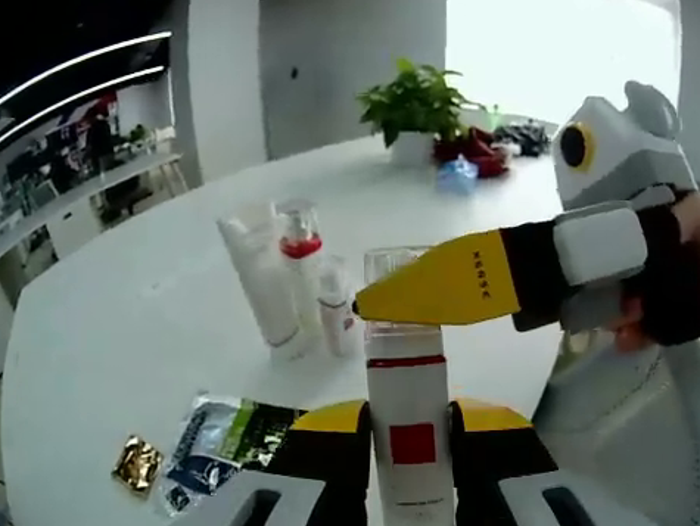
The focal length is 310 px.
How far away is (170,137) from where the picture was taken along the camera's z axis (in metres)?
4.027

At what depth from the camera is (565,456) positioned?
192 mm

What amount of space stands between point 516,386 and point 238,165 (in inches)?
113.65

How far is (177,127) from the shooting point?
2394 millimetres

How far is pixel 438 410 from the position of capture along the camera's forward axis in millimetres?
94

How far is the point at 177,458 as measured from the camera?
23.3 cm

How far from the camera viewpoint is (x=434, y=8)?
1722 mm

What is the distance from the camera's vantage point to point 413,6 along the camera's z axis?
5.922 ft

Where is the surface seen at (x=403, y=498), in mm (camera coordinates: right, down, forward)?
(15, 85, 87)

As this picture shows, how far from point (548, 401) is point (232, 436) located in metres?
0.322

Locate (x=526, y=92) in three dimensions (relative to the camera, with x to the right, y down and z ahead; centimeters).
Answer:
(116.2, -120.3, 165.5)

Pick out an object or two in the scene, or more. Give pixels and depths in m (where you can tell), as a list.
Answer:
- white tube [257, 274]: 0.278 m
- small white bottle [335, 323]: 0.304 m
- white table [120, 333]
- gold foil packet [134, 464]
- red collar [299, 246]: 0.307 m

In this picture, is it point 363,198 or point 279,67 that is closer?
point 363,198

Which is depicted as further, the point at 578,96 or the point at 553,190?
the point at 578,96

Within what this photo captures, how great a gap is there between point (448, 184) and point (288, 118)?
112.68 inches

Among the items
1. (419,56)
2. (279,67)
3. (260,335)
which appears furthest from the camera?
(279,67)

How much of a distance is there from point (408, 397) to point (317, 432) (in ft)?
0.110

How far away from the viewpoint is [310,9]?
2.334m
